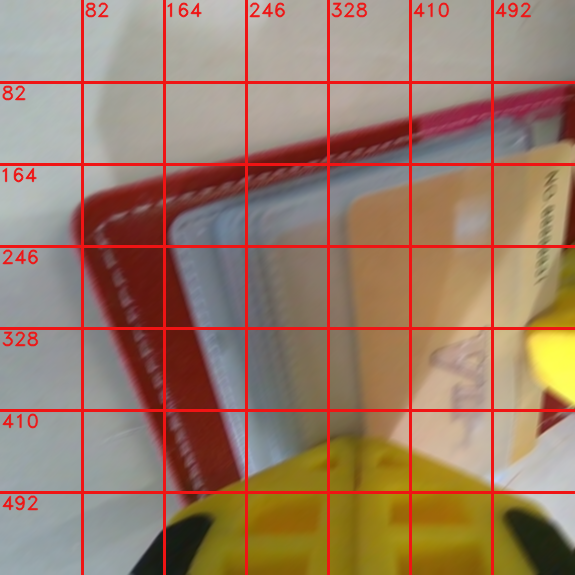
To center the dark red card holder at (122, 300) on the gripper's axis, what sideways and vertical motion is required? 3.3 cm left; 4.2 cm up
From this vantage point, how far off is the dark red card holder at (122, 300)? about 6.5 cm
